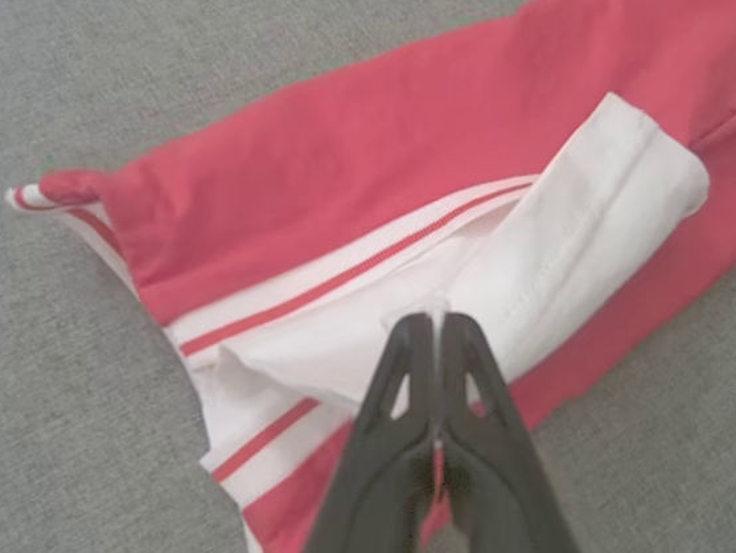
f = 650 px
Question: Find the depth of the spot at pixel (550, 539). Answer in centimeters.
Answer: 6.5 cm

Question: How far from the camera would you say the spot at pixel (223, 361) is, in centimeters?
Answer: 17.4 cm

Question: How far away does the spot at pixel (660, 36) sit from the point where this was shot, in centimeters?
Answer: 23.0 cm

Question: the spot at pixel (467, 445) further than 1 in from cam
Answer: Yes

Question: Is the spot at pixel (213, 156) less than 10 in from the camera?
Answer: Yes

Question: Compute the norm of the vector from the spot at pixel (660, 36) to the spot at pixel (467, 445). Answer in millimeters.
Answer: 211 mm

